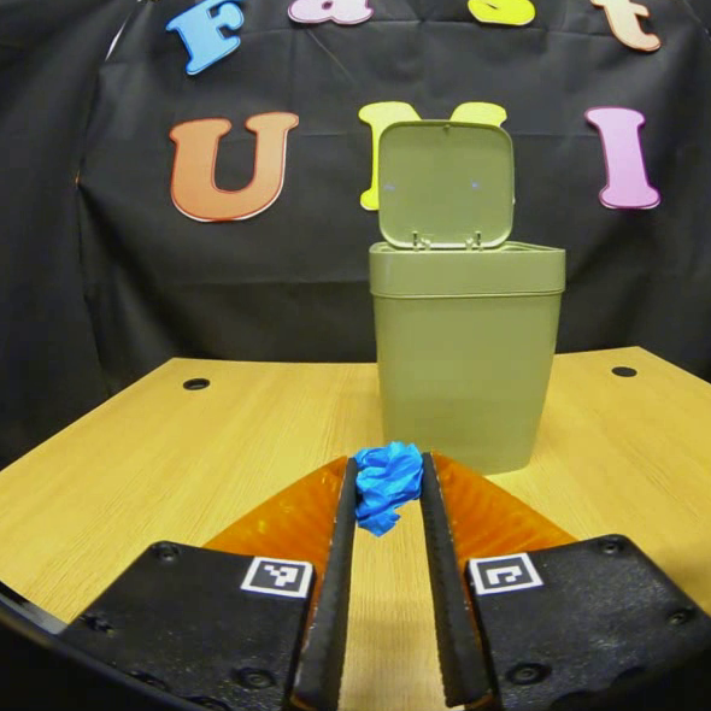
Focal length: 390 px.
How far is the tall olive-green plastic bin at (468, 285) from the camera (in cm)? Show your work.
True span ≈ 17.0 cm
Opposite edges: (372, 289), (558, 304)
Span in pixels = √((558 - 372)² + (304 - 289)²) = 187 px
Depth = focal length × true span / span in pixels = 390 × 17.0 / 187 = 35.5 cm
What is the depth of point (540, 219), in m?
0.747
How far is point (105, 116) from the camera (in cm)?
61.5
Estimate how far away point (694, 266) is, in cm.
74.3
